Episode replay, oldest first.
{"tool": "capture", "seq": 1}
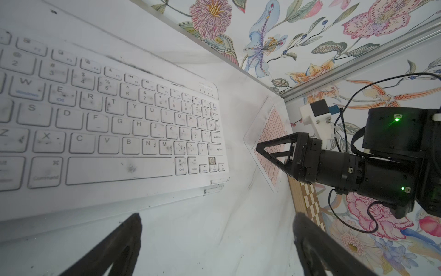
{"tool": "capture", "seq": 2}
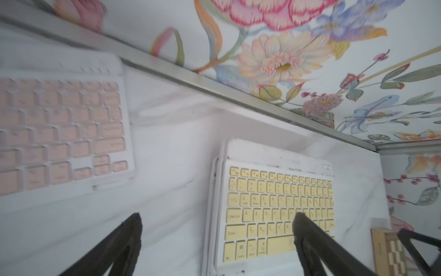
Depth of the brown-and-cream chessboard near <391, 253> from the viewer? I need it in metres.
0.411 m
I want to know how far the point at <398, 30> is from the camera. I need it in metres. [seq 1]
0.425 m
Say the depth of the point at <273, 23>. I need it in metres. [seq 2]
0.187 m
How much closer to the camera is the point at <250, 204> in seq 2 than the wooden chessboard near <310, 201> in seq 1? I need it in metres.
0.217 m
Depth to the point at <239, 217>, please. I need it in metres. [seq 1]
0.249 m
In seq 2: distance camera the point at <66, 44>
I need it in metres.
0.182 m
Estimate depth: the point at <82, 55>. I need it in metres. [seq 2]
0.175 m
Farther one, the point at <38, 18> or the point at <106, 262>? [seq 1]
the point at <38, 18>
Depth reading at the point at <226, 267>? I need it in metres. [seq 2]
0.173 m
